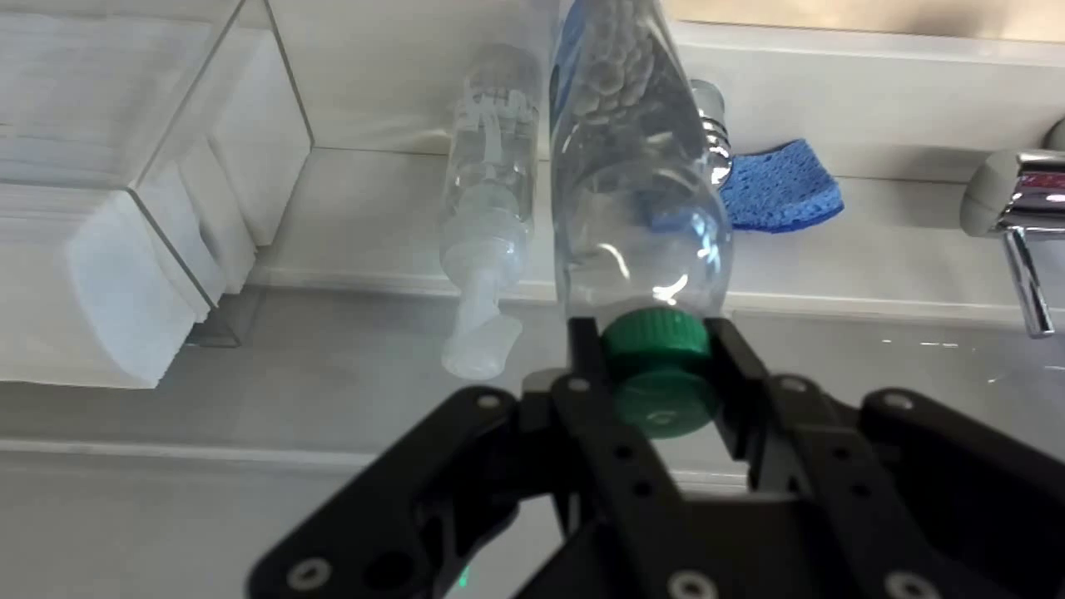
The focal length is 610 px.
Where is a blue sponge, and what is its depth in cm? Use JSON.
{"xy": [781, 187], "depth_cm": 36.5}
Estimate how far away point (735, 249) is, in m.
0.38
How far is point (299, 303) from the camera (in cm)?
34.9
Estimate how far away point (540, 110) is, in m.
0.35
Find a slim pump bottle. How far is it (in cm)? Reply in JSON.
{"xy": [491, 191], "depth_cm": 30.4}
